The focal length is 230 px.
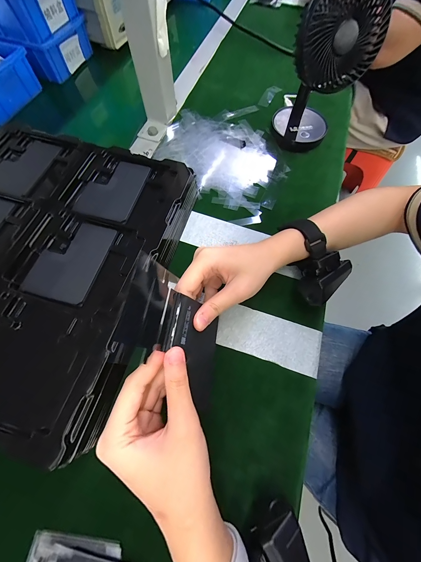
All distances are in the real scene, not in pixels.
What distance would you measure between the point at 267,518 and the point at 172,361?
13.9 centimetres

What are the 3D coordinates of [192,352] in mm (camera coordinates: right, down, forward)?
(-18, 75, 260)

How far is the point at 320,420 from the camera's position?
42.3cm

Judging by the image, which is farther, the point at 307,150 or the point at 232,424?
the point at 307,150

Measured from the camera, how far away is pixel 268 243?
248mm

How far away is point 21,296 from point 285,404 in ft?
0.94

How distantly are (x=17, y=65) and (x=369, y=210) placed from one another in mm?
596

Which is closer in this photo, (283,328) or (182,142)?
(283,328)

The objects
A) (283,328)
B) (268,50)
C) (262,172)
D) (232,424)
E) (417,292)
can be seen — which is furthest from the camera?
(268,50)

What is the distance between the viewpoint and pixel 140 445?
0.550 ft

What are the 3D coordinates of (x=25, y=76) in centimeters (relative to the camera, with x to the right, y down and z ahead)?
(-32.1, -35.9, 39.2)

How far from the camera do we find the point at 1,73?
0.36 m

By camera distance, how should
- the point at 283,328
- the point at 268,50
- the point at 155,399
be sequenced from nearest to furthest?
the point at 155,399, the point at 283,328, the point at 268,50

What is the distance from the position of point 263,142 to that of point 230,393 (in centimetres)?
38.4

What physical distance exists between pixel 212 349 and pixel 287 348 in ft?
0.28

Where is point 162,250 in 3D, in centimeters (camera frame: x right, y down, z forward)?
(-5.2, -3.5, 25.9)

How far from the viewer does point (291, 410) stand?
24.8cm

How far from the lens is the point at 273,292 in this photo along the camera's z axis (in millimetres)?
289

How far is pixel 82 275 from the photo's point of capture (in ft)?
0.82

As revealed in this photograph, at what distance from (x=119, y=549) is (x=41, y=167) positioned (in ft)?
1.33

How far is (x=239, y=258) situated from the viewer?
222 millimetres

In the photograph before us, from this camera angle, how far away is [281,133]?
35.7 cm

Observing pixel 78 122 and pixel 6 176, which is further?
pixel 78 122
